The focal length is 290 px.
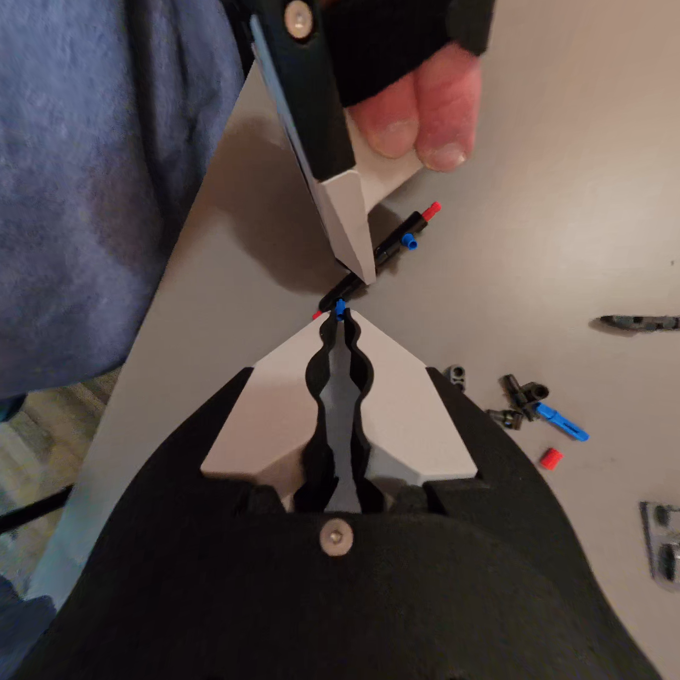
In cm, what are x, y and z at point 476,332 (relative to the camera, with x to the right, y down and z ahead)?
(7.2, -0.4, 15.0)

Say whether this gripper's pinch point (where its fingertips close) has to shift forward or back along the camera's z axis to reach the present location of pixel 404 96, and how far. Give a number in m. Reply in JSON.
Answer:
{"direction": "back", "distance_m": 0.066}

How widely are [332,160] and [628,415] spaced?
0.550ft

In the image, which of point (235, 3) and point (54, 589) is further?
point (54, 589)

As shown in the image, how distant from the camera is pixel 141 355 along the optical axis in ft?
0.723

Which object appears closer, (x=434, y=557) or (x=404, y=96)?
(x=434, y=557)

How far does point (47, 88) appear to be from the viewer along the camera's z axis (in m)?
0.129

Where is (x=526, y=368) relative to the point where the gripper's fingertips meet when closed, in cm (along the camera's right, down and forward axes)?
(9.3, 2.9, -0.9)

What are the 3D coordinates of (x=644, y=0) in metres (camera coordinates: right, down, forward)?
(0.138, -0.154, 0.129)

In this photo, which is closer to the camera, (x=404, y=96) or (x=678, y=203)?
(x=404, y=96)

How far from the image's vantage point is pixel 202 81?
0.602 ft

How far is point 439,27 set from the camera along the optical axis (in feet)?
0.232

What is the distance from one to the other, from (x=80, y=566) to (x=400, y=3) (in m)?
0.396

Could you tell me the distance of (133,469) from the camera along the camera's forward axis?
0.222m

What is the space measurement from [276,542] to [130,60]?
228 millimetres

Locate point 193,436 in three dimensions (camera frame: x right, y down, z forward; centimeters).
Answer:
(-3.6, 2.4, 7.1)

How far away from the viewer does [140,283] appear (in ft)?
0.689

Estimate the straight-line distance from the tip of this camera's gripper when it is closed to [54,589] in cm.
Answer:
35.7

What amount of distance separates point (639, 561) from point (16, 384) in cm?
37.0

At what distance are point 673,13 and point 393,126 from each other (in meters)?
0.154

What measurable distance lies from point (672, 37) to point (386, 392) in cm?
20.5

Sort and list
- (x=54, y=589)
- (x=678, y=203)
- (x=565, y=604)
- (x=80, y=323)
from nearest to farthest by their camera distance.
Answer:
(x=565, y=604) < (x=678, y=203) < (x=80, y=323) < (x=54, y=589)

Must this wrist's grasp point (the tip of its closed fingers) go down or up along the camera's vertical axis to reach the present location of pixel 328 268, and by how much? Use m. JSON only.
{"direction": "up", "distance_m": 0.029}

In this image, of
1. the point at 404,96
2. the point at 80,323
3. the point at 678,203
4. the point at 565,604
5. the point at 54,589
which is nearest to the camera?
the point at 565,604

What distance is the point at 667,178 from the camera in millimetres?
127

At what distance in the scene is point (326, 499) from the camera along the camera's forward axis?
17.4 cm

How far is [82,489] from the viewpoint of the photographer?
0.788 ft
